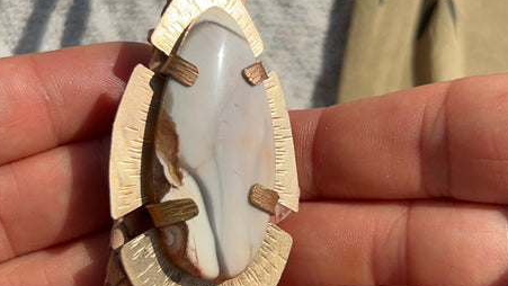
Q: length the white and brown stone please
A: Around 4.5 cm
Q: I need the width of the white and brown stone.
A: Around 2.0 cm
